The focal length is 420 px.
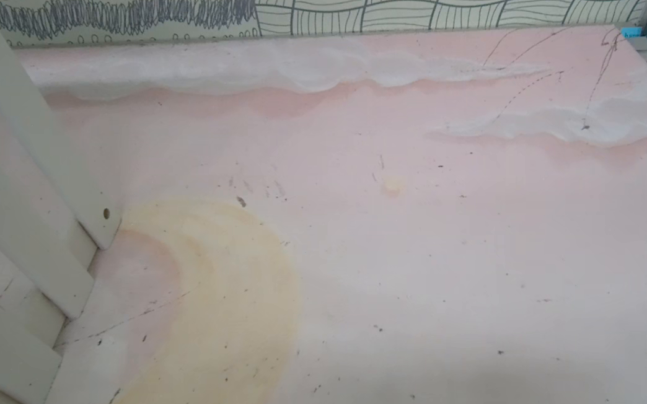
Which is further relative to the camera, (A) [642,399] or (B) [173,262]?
(B) [173,262]

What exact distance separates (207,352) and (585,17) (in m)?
0.44

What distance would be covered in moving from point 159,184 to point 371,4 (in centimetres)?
25.5

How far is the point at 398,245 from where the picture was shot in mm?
222

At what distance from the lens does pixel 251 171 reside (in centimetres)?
27.6

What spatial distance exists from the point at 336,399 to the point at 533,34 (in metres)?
0.34

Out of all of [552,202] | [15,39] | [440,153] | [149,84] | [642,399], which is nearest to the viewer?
[642,399]

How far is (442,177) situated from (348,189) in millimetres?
59

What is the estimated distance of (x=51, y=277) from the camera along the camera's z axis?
20.1 centimetres

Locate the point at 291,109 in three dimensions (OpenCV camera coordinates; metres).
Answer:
(-0.021, -0.063, 0.317)

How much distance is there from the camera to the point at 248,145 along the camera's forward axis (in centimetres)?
29.4

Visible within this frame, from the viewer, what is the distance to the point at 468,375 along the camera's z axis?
0.562 ft

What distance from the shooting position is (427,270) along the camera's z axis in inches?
8.25

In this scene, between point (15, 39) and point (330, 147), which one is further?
point (15, 39)

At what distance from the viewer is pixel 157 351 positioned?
0.656 feet

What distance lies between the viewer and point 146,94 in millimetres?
349

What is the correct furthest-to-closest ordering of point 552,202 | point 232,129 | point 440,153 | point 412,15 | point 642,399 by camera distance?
point 412,15, point 232,129, point 440,153, point 552,202, point 642,399

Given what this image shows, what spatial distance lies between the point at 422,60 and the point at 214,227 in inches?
8.43

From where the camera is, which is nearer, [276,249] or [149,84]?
[276,249]

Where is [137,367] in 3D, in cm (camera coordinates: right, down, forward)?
(-8.1, 6.9, 19.6)

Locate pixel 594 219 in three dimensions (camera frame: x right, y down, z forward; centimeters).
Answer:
(15.4, 0.9, 21.7)

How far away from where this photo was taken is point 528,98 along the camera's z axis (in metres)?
0.30

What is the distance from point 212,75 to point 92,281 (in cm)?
18.9
